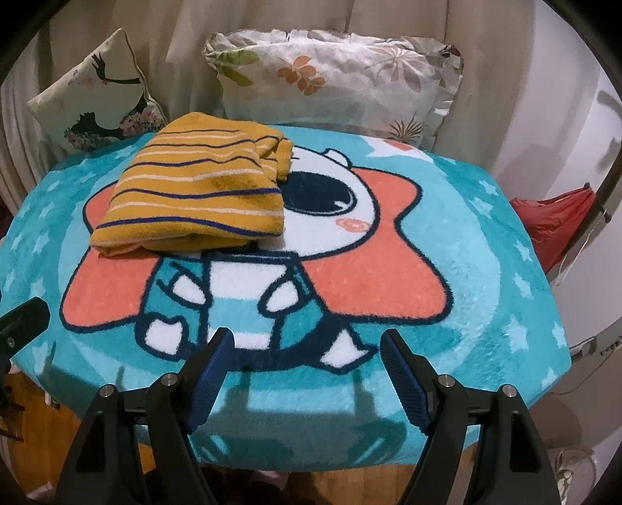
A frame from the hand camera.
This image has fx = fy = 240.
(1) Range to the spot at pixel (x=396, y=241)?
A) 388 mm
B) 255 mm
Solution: B
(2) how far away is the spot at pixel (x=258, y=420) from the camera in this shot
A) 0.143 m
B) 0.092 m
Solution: A
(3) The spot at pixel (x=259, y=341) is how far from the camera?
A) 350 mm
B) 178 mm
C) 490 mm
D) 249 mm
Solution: B
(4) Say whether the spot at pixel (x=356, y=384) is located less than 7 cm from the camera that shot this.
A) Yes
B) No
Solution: B
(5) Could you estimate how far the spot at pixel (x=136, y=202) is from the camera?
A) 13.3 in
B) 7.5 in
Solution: B
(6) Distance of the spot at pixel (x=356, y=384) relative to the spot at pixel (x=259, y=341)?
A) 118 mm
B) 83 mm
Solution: B
